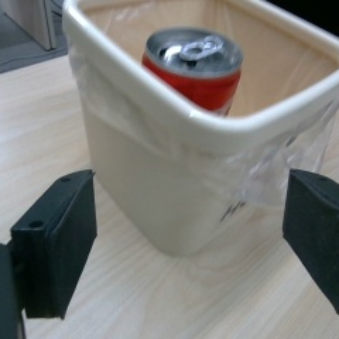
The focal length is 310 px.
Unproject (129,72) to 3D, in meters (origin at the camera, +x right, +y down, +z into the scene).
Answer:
(-0.020, -0.049, 0.155)

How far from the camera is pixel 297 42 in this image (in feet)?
0.772

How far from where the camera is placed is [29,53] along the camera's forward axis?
61.84 inches

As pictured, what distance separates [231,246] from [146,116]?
15.4 cm

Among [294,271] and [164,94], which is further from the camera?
[294,271]

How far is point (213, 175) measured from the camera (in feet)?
0.530

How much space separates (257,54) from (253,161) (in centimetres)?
13.9

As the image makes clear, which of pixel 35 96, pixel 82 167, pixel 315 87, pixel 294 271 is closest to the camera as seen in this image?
pixel 315 87

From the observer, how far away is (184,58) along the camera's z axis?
0.164 metres

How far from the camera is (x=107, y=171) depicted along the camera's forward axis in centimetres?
25.6

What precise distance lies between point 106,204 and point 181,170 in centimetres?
12.8

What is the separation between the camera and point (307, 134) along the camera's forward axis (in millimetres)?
200

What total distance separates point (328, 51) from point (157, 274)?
208mm

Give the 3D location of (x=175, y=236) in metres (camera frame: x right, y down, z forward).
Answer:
(0.005, 0.050, 0.228)

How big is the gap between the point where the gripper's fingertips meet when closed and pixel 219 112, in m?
0.073

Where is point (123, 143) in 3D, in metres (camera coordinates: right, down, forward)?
(-0.031, -0.017, 0.206)

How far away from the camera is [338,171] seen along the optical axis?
13.70 inches

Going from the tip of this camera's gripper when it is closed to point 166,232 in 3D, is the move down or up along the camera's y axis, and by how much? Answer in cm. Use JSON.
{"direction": "down", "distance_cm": 4.0}

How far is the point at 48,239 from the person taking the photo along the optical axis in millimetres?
66

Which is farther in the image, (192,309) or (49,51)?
(49,51)

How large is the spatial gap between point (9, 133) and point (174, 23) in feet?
0.659

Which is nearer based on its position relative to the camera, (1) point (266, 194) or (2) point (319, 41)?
(1) point (266, 194)

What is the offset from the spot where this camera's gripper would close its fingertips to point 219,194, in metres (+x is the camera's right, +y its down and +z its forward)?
(0.020, 0.007, 0.063)

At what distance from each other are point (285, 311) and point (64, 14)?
0.260 metres

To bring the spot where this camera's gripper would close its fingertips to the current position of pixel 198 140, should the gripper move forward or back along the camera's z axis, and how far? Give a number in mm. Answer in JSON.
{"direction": "forward", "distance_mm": 28}

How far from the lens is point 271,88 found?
0.267m

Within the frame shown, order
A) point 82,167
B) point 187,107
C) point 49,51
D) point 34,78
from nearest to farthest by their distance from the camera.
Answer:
1. point 187,107
2. point 82,167
3. point 34,78
4. point 49,51
